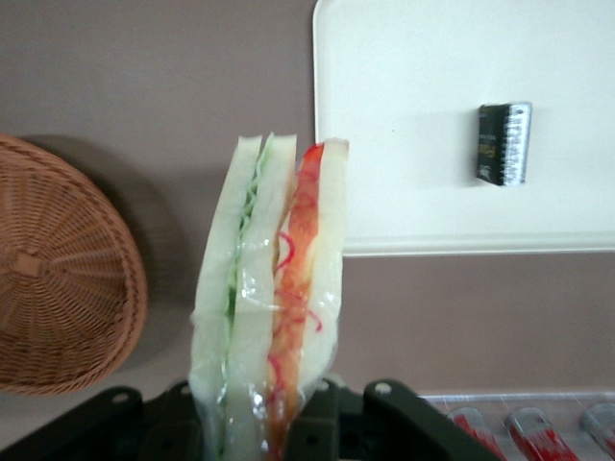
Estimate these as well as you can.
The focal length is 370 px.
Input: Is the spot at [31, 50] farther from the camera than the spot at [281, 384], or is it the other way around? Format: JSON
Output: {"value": "spot at [31, 50]"}
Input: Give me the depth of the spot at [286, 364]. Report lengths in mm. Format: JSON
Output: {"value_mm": 102}
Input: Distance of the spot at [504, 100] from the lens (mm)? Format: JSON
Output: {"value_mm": 374}
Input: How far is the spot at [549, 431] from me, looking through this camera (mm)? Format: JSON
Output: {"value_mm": 447}
